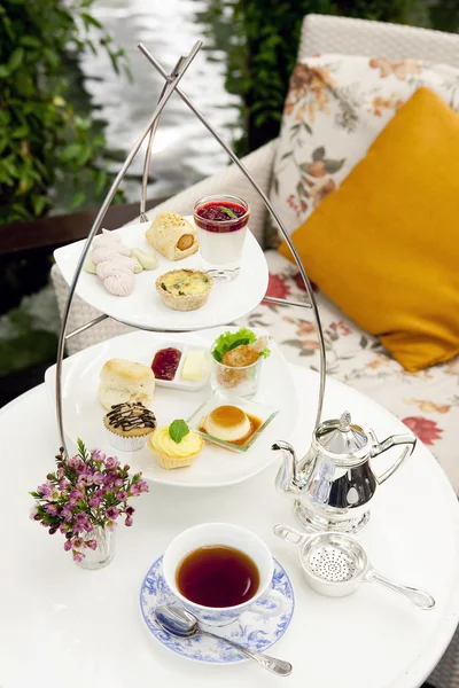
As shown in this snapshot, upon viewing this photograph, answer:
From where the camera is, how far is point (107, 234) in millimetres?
1127

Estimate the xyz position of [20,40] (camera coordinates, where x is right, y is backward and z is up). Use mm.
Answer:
(-640, -2289, 928)

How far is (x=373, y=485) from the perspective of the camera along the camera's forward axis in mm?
1085

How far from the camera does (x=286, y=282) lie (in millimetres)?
1933

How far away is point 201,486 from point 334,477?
20 cm

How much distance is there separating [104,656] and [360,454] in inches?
16.8

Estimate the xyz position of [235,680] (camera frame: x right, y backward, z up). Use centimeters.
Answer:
(1, -93, -42)

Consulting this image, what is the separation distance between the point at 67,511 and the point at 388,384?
90 cm

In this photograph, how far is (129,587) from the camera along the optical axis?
41.2 inches

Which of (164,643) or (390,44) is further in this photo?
(390,44)

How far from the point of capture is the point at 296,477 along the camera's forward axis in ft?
3.60

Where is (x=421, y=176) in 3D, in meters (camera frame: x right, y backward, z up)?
(0.43, -1.68, 0.38)

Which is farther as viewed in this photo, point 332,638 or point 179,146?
point 179,146

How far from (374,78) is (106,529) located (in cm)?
133

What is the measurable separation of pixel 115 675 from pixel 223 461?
362 mm

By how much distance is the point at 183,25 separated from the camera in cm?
462

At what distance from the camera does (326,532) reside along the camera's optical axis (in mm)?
1088

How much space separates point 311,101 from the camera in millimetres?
1912

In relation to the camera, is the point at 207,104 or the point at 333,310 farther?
the point at 207,104

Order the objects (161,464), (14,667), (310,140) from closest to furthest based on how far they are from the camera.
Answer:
(14,667)
(161,464)
(310,140)

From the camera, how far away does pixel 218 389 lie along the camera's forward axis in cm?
132

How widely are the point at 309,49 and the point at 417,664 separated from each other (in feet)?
5.41

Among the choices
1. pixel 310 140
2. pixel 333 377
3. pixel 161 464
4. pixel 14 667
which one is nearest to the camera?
pixel 14 667
